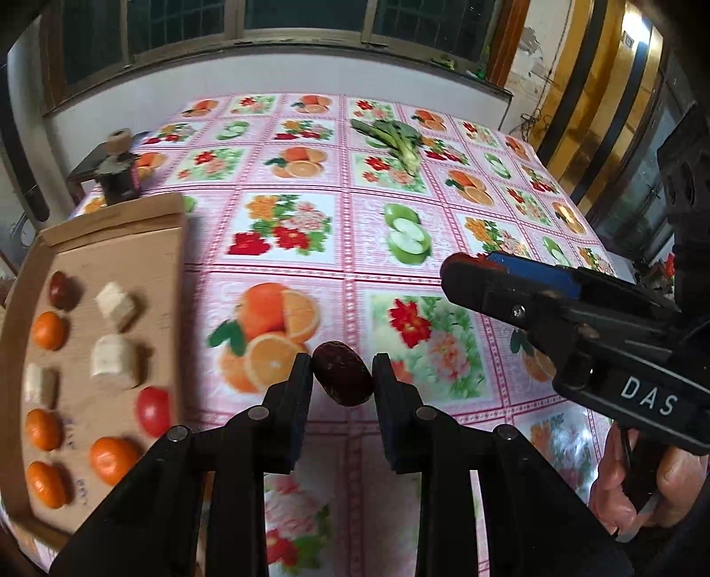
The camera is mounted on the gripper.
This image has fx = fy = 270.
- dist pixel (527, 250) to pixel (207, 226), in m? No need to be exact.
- Close to 0.37 m.
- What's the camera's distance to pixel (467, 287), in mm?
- Around 104 mm.
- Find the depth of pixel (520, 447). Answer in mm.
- I'd estimate 56 mm.
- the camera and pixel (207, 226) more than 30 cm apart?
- nope
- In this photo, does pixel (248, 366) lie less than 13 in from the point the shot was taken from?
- yep
